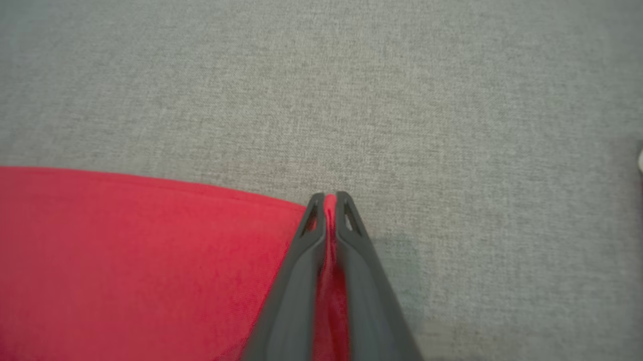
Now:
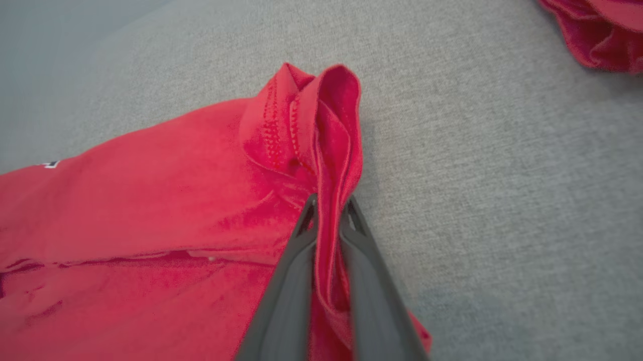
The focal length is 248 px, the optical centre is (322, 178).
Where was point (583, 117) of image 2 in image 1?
out of view
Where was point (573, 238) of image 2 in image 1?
out of view
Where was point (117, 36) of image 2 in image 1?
[54, 13]
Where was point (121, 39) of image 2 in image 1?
[58, 29]
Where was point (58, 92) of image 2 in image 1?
out of view
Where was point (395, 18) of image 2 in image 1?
[488, 291]
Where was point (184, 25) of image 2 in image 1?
[157, 72]
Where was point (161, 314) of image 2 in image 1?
out of view
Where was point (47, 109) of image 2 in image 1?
out of view
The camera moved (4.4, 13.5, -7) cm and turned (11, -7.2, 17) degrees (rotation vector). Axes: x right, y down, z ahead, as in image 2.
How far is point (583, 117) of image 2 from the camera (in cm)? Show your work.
Same point in image 1: out of view, so can't triangulate
Depth ~ 10.0 cm
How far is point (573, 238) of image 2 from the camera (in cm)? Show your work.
Same point in image 1: out of view, so can't triangulate
Depth ~ 8.7 cm
